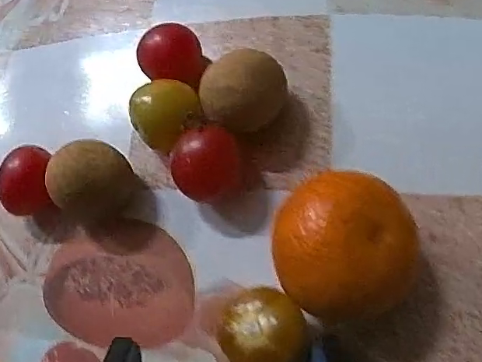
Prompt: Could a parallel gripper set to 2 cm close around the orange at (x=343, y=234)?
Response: no

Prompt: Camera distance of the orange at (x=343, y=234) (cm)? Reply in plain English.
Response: It's about 10.3 cm away.

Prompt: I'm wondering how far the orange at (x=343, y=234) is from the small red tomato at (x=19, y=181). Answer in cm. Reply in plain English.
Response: Roughly 10.3 cm in a straight line.

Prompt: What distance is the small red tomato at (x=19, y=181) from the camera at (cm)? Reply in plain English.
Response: Around 14.5 cm.

